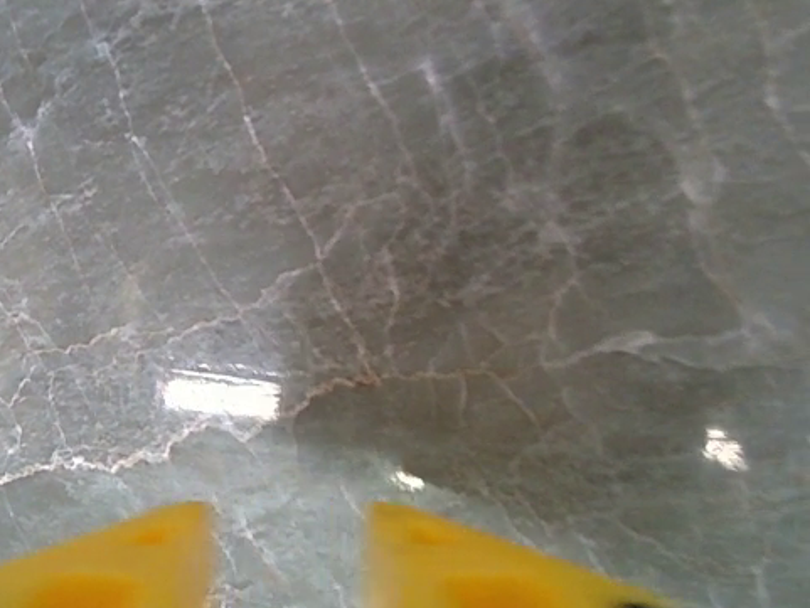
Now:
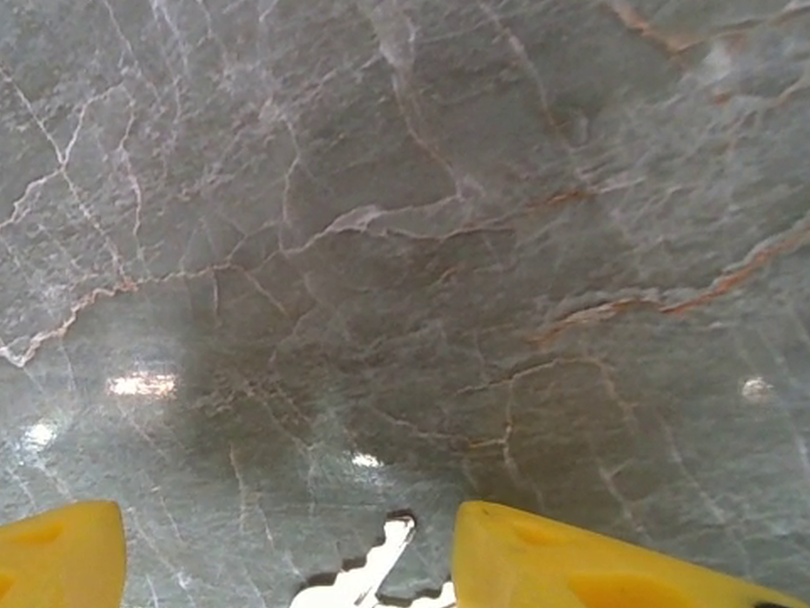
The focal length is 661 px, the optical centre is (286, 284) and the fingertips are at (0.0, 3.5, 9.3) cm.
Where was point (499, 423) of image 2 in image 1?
[755, 552]
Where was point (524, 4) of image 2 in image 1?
out of view
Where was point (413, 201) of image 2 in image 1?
[693, 331]
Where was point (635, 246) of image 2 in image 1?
out of view
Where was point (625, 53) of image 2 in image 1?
out of view
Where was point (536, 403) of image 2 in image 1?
[801, 538]
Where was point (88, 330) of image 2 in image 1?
[320, 416]
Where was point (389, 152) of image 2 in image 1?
[675, 283]
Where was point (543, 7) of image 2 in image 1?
out of view
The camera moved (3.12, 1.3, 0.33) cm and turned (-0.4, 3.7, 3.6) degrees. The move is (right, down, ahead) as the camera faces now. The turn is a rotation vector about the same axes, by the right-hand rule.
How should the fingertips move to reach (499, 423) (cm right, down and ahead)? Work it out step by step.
Same point in image 1: (755, 552)
Lens distortion: small
With the camera's turn undone = (755, 552) rotated by (0.4, -3.7, -3.6) degrees = (707, 508)
Shift in x = 707 - 499 = 208 px
Pixels from centre = 707 - 286 = 421 px
Depth = (focal length * move right - pixels from centre * move ahead) / shift = (661 * 3.12 - 421 * 0.33) / 208 = (2062.32 - 138.93) / 208 = 1923.39 / 208 = 9.2 cm
Right of the camera = (x - centre x) * depth / focal length = (499 - 286) * 9.2 / 661 = 3.0 cm
Down from the camera = (y - centre y) * depth / focal length = (423 - 284) * 9.2 / 661 = 1.9 cm
From the fingertips = (right, down, depth) - fingertips = (3.0, 1.9, 9.2) - (0.0, 3.5, 9.3) = (3.0, -1.6, -0.1) cm
Between the fingers? maybe
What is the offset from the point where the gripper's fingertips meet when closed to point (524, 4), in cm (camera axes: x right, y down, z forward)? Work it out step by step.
Same point in image 1: out of view, so can't triangulate
Depth by eye ≈ 7.5 cm
Right of the camera = (x - centre x) * depth / focal length = (524 - 286) * 7.5 / 661 = 2.7 cm
Down from the camera = (y - centre y) * depth / focal length = (4 - 284) * 7.5 / 661 = -3.2 cm
From the fingertips = (right, down, depth) - fingertips = (2.7, -3.2, 7.5) - (0.0, 3.5, 9.3) = (2.7, -6.7, -1.8) cm
Between the fingers? no
